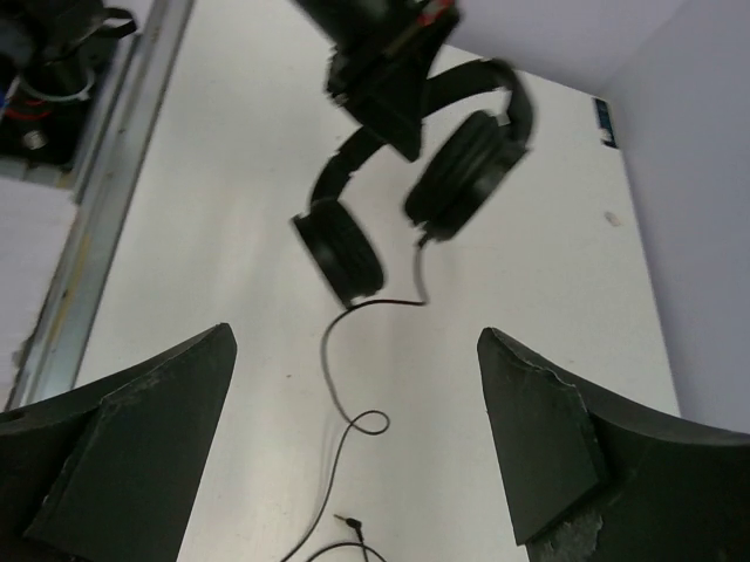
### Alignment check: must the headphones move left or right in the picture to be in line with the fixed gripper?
left

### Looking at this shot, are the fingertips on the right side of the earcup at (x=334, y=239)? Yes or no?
yes

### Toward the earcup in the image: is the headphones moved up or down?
down

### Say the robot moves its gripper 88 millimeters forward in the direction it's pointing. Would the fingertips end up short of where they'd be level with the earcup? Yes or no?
yes

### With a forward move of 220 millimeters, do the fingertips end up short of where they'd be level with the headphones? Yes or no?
no

